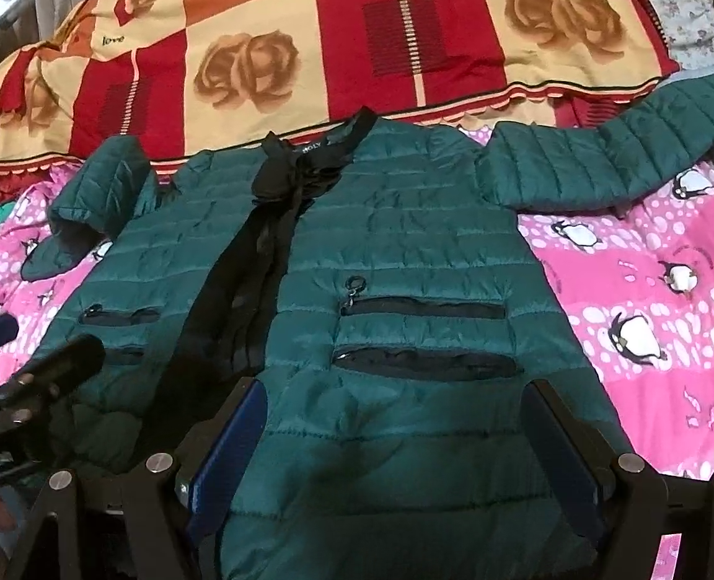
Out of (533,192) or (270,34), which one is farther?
(270,34)

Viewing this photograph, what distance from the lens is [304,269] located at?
29.8 cm

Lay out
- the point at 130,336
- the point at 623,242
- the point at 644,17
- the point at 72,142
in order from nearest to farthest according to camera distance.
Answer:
1. the point at 130,336
2. the point at 623,242
3. the point at 644,17
4. the point at 72,142

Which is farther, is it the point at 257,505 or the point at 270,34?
the point at 270,34

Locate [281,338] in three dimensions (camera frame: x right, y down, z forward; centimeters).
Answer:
(-5.0, 3.2, 24.8)

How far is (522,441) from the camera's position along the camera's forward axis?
6.28 inches

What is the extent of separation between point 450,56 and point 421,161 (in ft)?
0.64

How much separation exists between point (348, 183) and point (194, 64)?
1.428 feet

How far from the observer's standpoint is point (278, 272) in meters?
0.30

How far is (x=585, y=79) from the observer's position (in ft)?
1.37

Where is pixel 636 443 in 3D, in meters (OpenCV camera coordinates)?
(0.178, 0.102, 0.185)

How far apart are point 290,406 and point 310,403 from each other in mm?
11

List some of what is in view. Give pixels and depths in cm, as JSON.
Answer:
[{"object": "pink penguin-print blanket", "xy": [680, 313], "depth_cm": 24.1}]

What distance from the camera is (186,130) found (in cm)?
58.8

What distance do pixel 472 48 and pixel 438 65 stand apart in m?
0.06

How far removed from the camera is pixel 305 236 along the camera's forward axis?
32.7 centimetres

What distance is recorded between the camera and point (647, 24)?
34.8 centimetres

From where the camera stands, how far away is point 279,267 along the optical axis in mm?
303
